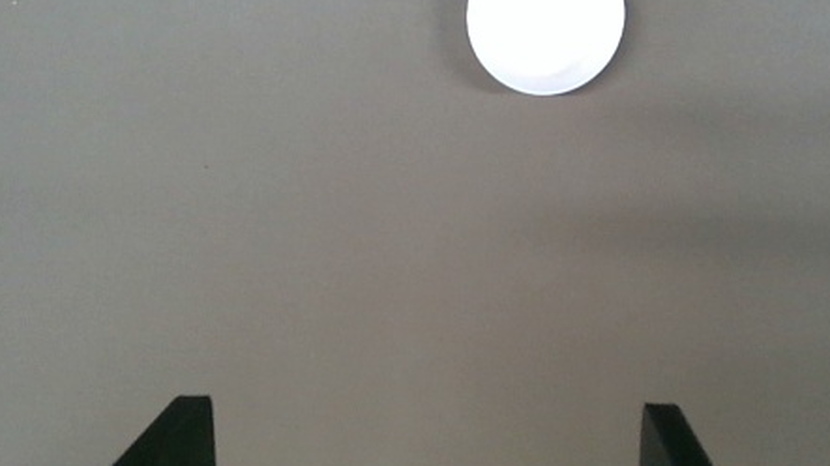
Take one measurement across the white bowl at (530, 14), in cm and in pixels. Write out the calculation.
Physical span ≈ 12.1 cm
Edge pixels: (467, 14), (622, 14)
Span in the image = 622 − 467 = 155 px
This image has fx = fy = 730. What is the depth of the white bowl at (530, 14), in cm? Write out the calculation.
Depth = focal length × physical span ÷ span in the image = 730 × 12.1 ÷ 155 = 57.0 cm
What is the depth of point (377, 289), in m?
0.650
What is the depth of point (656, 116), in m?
0.611
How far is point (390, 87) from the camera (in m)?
0.613
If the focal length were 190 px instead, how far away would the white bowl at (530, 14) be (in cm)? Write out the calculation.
Depth = focal length × physical span ÷ span in the image = 190 × 12.1 ÷ 155 = 14.8 cm
